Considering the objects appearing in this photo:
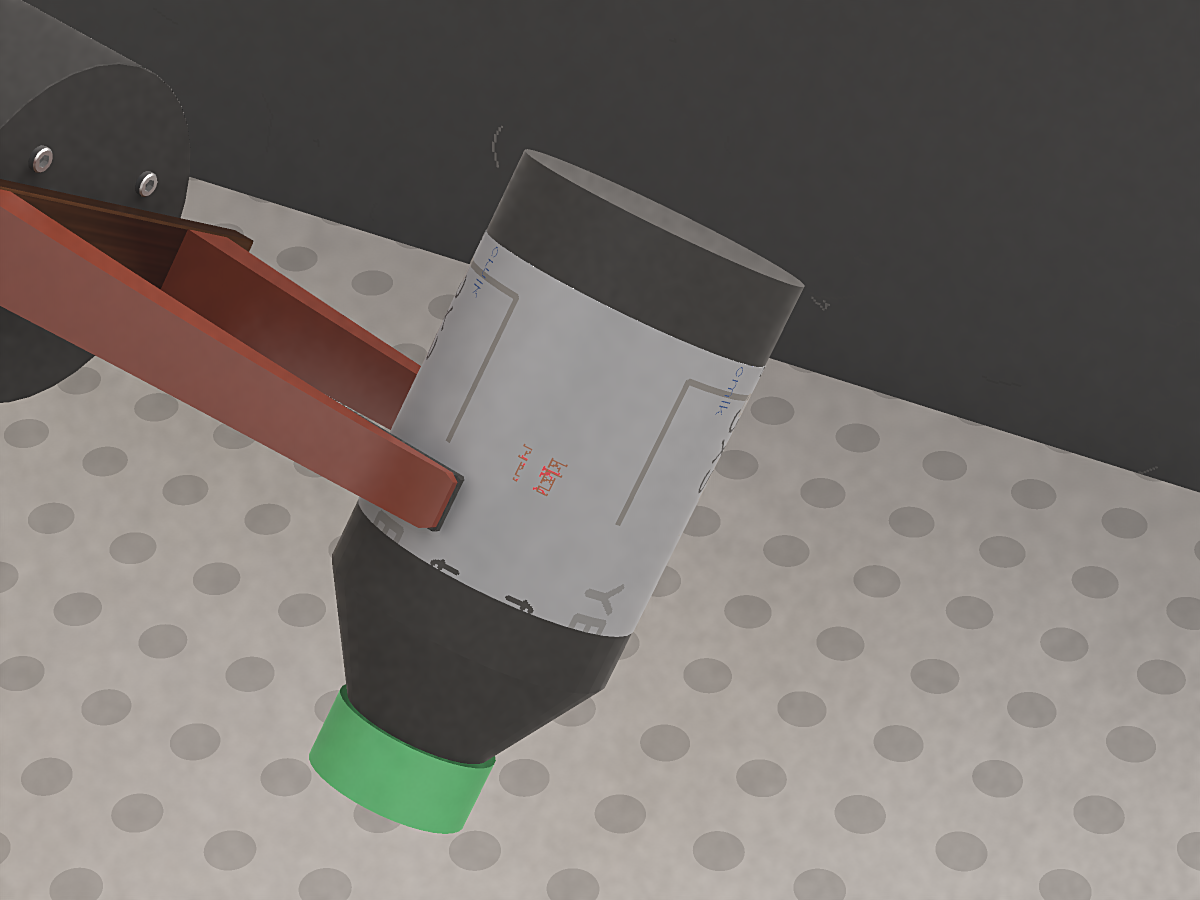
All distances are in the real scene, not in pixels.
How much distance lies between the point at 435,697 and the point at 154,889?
20.0cm

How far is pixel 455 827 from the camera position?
1.539 feet

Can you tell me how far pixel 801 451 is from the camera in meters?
0.748

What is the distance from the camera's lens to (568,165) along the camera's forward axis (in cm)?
46.9

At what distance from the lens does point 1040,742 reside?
0.668m

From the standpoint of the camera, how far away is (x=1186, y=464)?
0.735 meters

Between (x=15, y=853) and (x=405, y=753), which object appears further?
(x=15, y=853)

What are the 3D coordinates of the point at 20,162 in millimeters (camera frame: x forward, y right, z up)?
(487, -104, 52)

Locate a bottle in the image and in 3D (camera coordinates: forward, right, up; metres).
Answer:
[559, 487], at (0.439, -0.007, -0.006)

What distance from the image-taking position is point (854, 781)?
657 millimetres

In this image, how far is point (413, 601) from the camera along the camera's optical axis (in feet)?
1.460

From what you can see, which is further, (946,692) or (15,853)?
(946,692)

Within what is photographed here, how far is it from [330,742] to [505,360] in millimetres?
76

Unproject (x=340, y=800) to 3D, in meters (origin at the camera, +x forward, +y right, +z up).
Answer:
(0.649, -0.062, -0.084)

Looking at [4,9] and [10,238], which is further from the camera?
[4,9]

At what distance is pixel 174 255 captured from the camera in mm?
531

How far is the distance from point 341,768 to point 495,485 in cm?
6.0

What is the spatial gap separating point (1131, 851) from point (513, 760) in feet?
0.490
